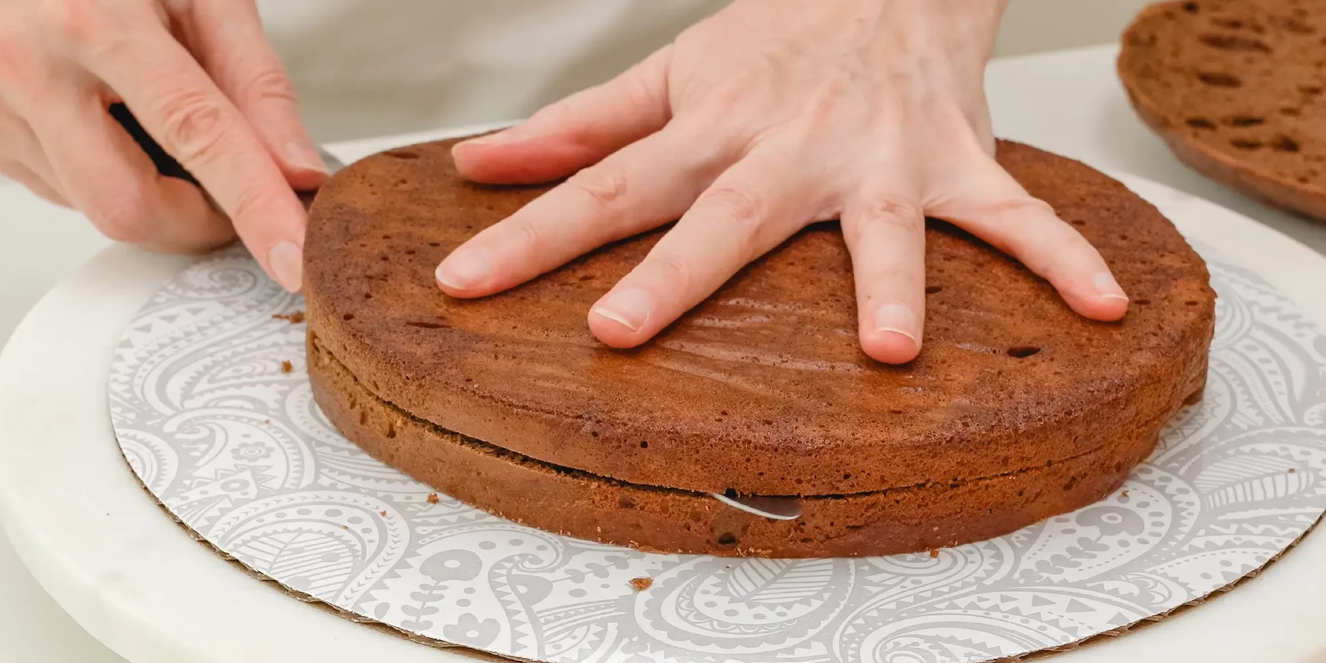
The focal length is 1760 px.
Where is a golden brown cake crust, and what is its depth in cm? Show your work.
Pixel: (756, 347)
Opposite edges: (311, 321), (1200, 367)
Size in the image = sqrt((1200 - 311)^2 + (367 - 321)^2) = 890 px
Real size ≈ 22.5 cm
Depth = focal length * real size / size in the image = 1760 * 22.5 / 890 = 44.5 cm
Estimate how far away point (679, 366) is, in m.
0.438
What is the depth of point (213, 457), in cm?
45.4
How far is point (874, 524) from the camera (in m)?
0.433
